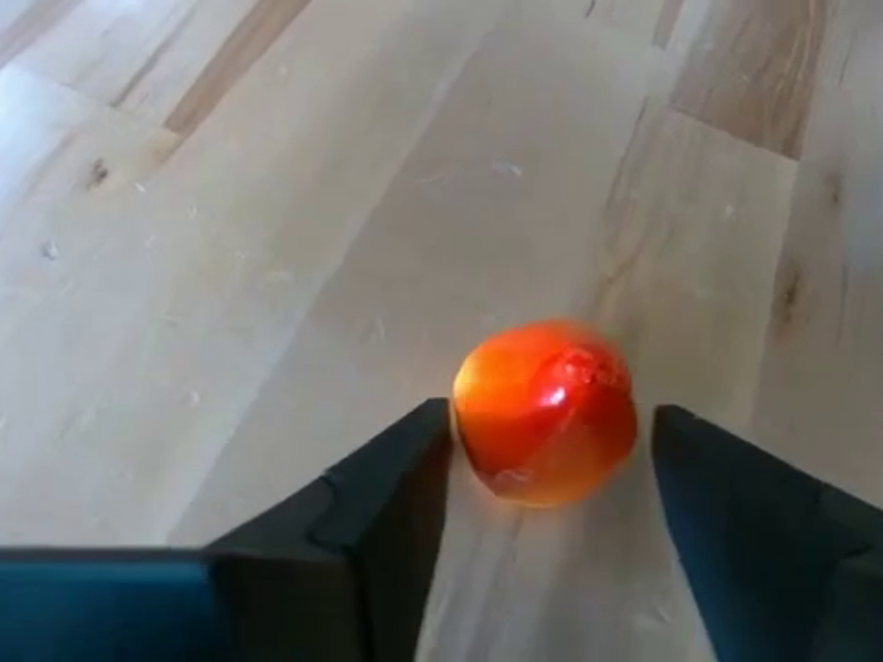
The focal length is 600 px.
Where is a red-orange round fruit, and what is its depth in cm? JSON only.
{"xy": [545, 409], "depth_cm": 9.5}
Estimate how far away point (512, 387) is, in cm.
9.7
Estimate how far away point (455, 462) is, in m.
0.11
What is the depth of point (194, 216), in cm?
12.1
